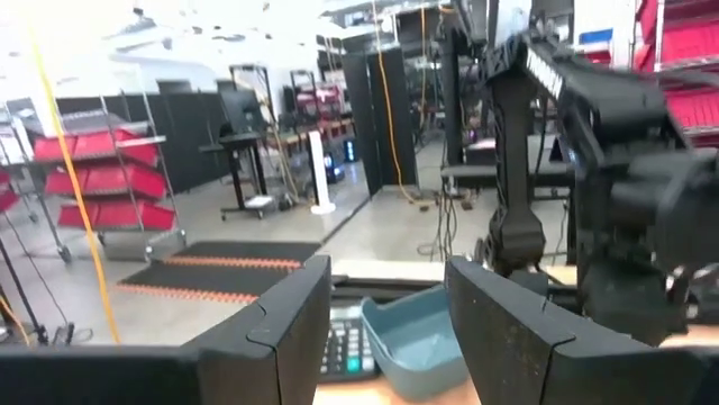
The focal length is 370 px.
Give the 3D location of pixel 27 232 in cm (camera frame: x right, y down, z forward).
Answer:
(-355.4, 27.9, 382.1)

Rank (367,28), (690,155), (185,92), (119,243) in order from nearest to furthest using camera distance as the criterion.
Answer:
(690,155) < (119,243) < (185,92) < (367,28)

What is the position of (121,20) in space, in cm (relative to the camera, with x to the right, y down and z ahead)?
(-294.6, -226.6, 440.8)

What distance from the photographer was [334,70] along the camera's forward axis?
547.1 centimetres

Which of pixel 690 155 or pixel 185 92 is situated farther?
pixel 185 92

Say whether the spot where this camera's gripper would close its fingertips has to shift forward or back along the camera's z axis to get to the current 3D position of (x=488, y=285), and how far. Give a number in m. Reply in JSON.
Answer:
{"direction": "back", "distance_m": 0.026}

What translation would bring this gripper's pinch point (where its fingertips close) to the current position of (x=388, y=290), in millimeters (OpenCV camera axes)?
(40, 146, 602)

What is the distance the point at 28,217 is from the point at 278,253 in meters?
2.959

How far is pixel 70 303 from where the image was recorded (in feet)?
9.127

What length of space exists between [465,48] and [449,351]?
2.949 ft

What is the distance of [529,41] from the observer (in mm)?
429

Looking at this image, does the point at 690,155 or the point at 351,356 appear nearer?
the point at 690,155

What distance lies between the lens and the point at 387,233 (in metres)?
3.349

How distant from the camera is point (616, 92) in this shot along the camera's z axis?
30.8cm

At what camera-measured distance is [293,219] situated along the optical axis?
4.100m

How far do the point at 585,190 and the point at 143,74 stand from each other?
18.071 ft

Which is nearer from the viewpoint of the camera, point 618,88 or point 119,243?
point 618,88

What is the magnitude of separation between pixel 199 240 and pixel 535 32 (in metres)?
3.933

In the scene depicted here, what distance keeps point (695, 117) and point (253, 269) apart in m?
2.968

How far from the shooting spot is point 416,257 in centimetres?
279.5

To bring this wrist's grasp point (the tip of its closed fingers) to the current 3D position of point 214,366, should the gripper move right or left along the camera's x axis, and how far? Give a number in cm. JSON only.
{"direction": "left", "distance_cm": 2.5}

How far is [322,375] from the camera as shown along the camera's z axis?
0.509 meters

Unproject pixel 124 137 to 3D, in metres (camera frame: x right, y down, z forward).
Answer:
(-2.166, -0.619, 3.280)

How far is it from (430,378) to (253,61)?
5.410m

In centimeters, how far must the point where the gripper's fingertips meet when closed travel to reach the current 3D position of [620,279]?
28.1

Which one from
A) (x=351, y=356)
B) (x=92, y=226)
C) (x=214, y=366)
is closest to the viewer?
(x=214, y=366)

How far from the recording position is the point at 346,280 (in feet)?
2.502
